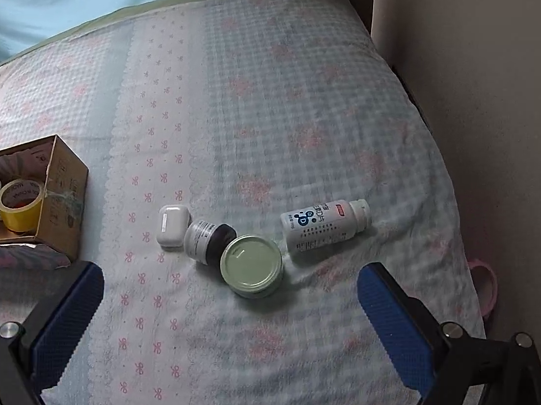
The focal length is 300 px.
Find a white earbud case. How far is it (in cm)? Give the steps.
Position in the image: (173, 224)
Edge pixels: (172, 250), (176, 205)
Span in pixels = √((176 − 172)² + (250 − 205)²) = 45 px
Real span ≈ 6.1 cm
Depth = focal length × real span / span in pixels = 300 × 6.1 / 45 = 40.7 cm
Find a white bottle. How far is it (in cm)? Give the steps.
Position in the image: (323, 224)
Edge pixels: (321, 204), (333, 244)
Span in pixels = √((333 − 321)² + (244 − 204)²) = 42 px
Real span ≈ 4.8 cm
Depth = focal length × real span / span in pixels = 300 × 4.8 / 42 = 34.3 cm
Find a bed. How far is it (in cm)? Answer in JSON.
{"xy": [277, 89], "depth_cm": 48.9}
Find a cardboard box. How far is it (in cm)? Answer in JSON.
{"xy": [65, 188], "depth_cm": 40.7}
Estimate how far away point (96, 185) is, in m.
0.466
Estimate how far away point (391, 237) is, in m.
0.336
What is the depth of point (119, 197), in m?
0.447
